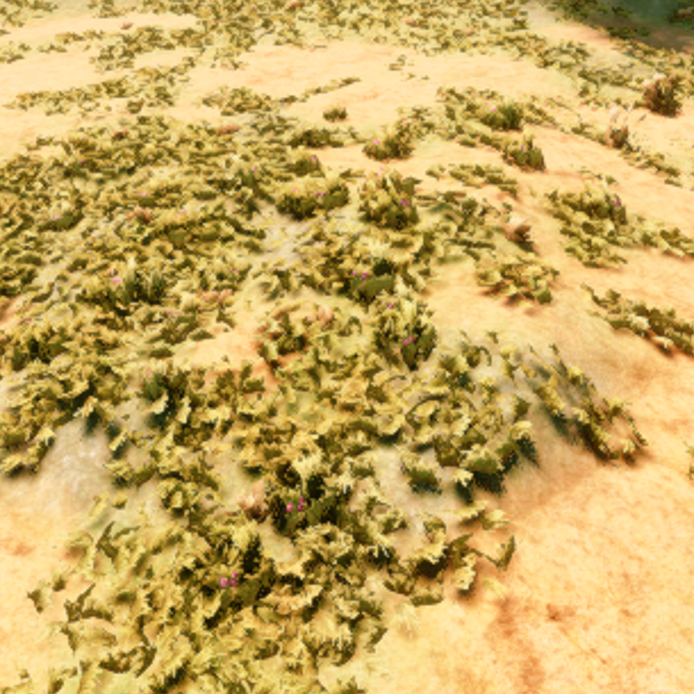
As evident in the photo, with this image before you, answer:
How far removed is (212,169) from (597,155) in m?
6.50

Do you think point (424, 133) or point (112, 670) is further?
point (424, 133)

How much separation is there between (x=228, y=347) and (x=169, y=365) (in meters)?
0.71

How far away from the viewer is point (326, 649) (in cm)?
571

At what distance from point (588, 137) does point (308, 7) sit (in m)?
10.1

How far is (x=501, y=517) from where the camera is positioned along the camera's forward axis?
6459 millimetres

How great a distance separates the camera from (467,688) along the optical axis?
18.0ft

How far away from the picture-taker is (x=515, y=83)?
1506cm

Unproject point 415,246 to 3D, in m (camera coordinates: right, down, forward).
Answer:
(0.81, -1.27, 8.94)

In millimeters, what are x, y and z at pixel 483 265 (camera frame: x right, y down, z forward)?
(1578, -1025, 8797)

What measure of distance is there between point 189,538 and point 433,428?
2.31 m

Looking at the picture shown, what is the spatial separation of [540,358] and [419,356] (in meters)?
1.14

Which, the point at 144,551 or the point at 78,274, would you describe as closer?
the point at 144,551

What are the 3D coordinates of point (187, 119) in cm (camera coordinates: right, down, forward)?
(-314, -449, 1356)

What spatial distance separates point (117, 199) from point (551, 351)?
7027 mm

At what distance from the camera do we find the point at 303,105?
1313cm

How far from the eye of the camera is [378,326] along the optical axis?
7.98 meters

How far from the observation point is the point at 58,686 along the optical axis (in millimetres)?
5525

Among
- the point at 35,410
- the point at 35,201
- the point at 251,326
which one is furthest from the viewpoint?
the point at 35,201

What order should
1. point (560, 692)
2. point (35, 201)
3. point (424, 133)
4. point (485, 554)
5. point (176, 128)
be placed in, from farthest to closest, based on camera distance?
point (176, 128) → point (424, 133) → point (35, 201) → point (485, 554) → point (560, 692)

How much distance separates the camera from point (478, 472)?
6.59 m

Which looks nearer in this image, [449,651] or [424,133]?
[449,651]

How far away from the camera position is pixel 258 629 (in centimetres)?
585
